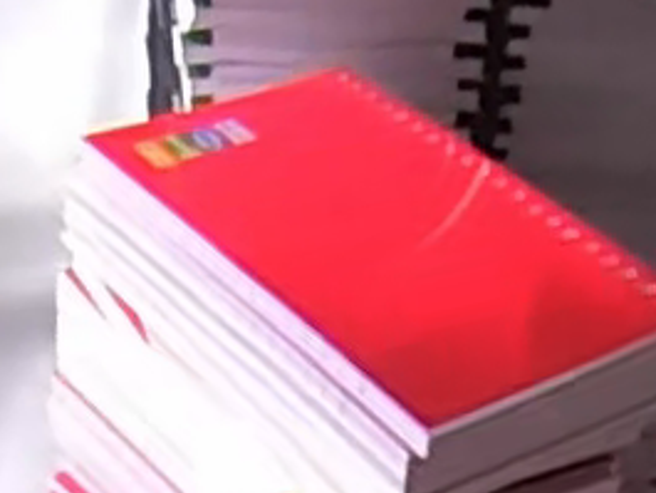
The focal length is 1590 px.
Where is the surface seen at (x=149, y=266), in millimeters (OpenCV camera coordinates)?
(-41, 5, 374)

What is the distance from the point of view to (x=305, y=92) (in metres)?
0.41

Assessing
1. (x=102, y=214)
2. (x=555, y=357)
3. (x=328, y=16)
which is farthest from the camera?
(x=328, y=16)

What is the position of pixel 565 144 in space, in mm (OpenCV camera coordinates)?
(75, -32, 501)

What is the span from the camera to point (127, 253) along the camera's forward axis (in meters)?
0.38

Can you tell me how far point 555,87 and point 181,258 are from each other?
0.568 ft

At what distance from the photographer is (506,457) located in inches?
12.87

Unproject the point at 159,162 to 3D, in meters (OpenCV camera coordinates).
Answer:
(-0.040, -0.020, 0.382)

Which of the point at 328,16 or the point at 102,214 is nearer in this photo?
the point at 102,214

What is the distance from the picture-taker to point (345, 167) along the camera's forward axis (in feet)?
1.26

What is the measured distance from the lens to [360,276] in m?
0.34

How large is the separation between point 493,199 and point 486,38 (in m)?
0.10

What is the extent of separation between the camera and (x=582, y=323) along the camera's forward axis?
0.34 meters

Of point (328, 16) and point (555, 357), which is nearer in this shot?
point (555, 357)

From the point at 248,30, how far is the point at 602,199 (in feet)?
0.44

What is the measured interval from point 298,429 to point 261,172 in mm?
74

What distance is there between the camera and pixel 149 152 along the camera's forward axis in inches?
15.08

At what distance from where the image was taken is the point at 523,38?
477mm

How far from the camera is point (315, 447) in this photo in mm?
330

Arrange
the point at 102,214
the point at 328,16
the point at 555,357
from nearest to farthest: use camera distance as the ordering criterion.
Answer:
the point at 555,357 < the point at 102,214 < the point at 328,16

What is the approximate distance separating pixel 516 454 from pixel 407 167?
0.281 ft
